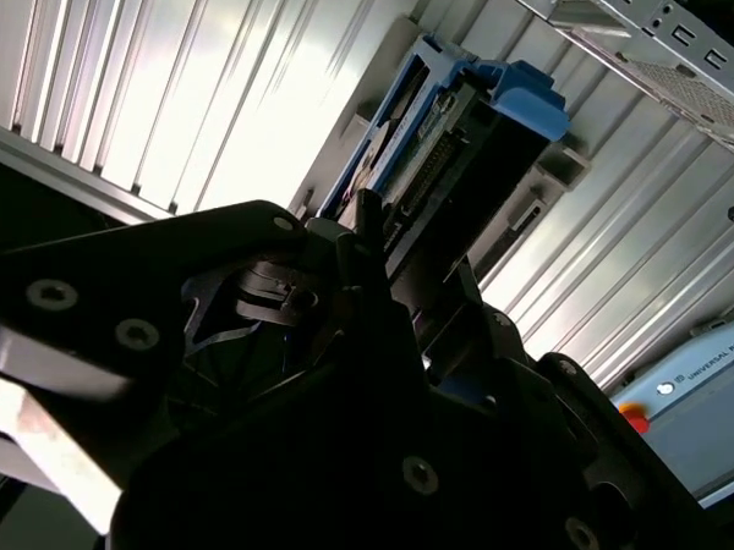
Q1. Camera-to-surface at [722, 297] range? [centimeters] No need to be exact.
A1. 51cm

Q2. How distant is the surface at [607, 320] from the surface at [722, 297]? [centimeters] No need to be exact.
A2. 12cm

Q3. distance camera the surface at [591, 62]
[centimeters] No need to be exact.
A3. 40cm

